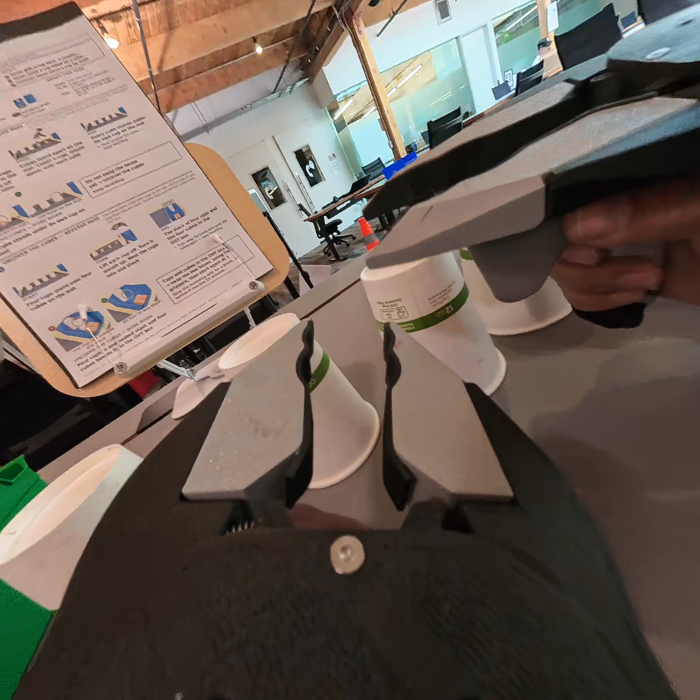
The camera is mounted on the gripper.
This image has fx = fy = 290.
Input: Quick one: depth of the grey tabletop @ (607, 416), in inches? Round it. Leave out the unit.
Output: 6
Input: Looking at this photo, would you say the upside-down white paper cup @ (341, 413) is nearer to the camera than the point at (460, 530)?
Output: no
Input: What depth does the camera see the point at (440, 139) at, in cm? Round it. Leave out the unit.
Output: 259
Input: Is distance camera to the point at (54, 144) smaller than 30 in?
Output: yes
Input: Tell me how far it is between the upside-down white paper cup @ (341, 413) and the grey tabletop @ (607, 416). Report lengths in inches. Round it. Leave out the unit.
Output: 6
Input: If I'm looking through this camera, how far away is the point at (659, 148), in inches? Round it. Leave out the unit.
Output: 3
